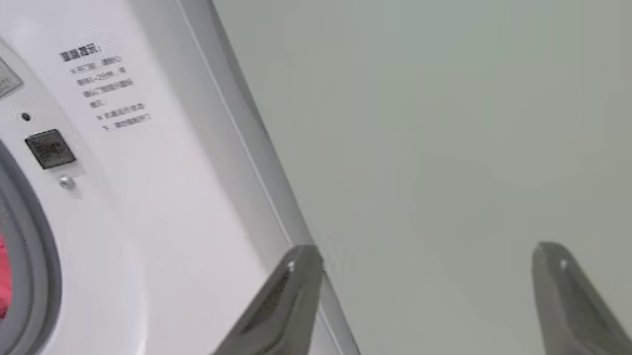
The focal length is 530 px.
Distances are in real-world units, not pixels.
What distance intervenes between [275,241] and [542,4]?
0.233m

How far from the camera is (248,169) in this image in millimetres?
364

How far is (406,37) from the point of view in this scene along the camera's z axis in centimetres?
30.9

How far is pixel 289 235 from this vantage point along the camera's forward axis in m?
0.383

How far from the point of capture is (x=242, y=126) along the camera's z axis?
0.356m

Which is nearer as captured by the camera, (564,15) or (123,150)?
(564,15)

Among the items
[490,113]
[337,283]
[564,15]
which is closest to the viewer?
[564,15]

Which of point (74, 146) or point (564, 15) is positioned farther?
point (74, 146)

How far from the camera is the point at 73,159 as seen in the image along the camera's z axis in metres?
0.380

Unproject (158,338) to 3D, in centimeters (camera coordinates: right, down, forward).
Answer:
(-11.7, 12.3, 42.3)

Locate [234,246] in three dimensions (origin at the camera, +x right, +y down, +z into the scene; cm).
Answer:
(-5.3, 4.7, 37.4)

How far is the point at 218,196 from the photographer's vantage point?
0.357 meters

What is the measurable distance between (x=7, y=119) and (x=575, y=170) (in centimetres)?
36.6

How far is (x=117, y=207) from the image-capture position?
386 mm

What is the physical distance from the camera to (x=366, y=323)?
16.16 inches

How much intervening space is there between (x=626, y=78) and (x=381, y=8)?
0.155m

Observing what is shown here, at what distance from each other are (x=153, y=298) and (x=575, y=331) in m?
0.367

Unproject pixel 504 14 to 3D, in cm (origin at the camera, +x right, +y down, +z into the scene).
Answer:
(10.7, -9.3, 29.5)

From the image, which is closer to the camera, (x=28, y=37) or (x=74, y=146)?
(x=28, y=37)

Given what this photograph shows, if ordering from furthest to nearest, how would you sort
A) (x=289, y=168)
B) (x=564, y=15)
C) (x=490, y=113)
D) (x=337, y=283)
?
(x=337, y=283) → (x=289, y=168) → (x=490, y=113) → (x=564, y=15)

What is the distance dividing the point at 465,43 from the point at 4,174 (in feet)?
1.034

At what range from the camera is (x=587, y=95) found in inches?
12.13
